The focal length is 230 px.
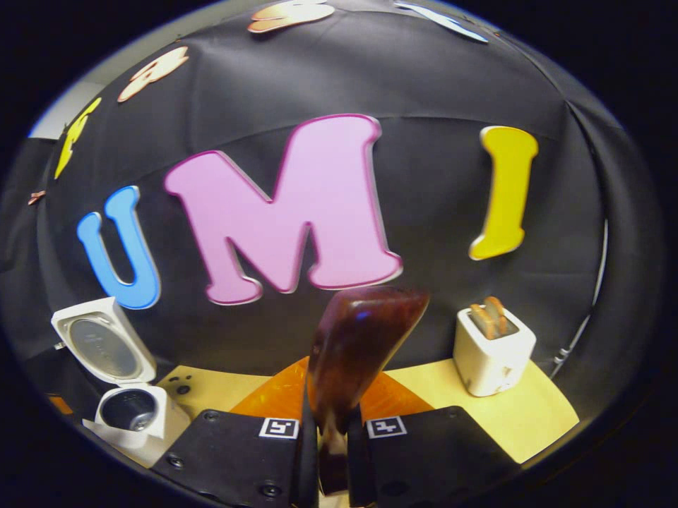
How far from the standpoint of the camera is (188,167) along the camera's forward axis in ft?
0.925

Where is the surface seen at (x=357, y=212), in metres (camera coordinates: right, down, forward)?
(0.027, -0.070, 0.326)

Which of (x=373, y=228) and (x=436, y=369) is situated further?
(x=436, y=369)

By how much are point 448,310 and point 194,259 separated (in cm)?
52.8

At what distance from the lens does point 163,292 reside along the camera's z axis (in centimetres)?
37.1

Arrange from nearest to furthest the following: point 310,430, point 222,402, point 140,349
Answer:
point 310,430 → point 140,349 → point 222,402

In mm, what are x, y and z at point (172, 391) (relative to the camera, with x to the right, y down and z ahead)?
(-506, 483, 430)

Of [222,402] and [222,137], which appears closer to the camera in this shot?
[222,137]

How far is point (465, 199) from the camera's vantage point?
332 mm

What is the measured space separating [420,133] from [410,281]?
0.289 meters

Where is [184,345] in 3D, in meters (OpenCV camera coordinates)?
(-0.412, 0.279, 0.460)

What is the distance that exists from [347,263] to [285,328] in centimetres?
21.0

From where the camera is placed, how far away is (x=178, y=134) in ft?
0.852

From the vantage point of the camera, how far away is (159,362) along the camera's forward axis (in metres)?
0.510

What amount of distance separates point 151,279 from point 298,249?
0.335 metres

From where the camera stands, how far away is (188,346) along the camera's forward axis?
46.2 cm

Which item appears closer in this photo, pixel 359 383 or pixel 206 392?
pixel 359 383

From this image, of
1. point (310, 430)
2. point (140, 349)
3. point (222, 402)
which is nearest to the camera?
point (310, 430)

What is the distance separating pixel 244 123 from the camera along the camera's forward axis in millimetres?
269

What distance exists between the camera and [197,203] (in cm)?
30.5

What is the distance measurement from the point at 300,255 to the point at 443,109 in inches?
14.43

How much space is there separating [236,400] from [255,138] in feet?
2.197

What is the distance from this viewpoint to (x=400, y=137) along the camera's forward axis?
28.9cm
